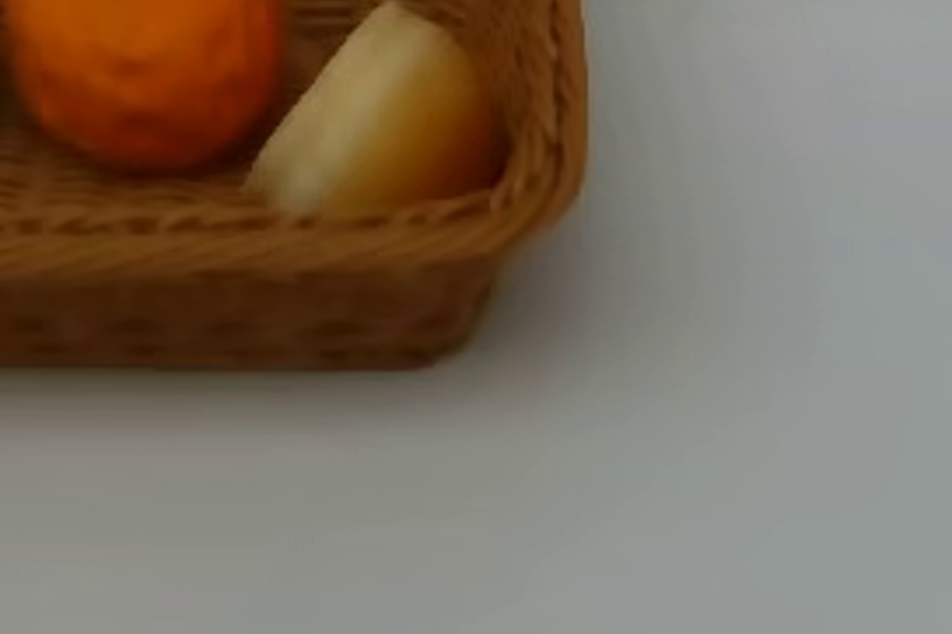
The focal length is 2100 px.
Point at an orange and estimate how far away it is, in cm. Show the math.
Position in the image: (148, 22)
Opposite edges: (8, 36), (281, 36)
Size in the image = 281 - 8 = 273 px
Actual size ~ 7.0 cm
Depth = focal length * actual size / size in the image = 2100 * 7.0 / 273 = 53.8 cm
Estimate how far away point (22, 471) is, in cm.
52.4
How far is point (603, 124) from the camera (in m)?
0.629
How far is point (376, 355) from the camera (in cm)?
54.2
